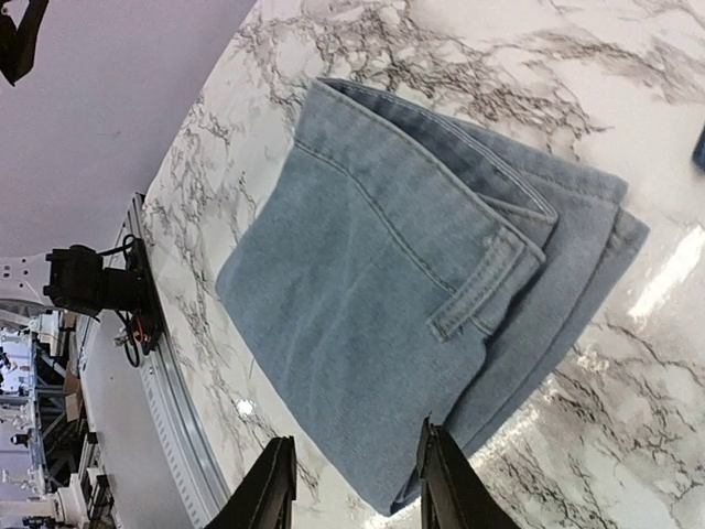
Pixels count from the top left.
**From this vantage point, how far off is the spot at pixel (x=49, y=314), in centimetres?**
Roughly 110.6 cm.

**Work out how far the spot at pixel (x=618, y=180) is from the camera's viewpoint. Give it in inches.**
Roughly 5.8 in.

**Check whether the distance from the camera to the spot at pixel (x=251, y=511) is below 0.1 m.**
Yes.

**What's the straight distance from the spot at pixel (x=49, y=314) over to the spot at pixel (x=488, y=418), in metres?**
Roughly 1.497 m.

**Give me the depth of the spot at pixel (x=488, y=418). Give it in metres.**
Roughly 0.175 m.

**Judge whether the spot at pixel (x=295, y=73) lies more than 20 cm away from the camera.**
Yes.

